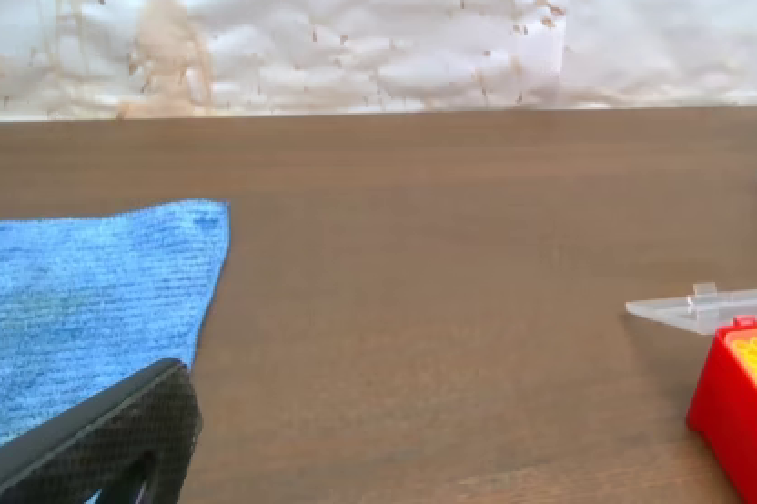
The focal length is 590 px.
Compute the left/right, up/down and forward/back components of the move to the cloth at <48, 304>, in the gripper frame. 25.4 cm to the left, 14.0 cm down and 18.1 cm forward
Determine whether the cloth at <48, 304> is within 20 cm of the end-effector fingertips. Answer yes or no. no
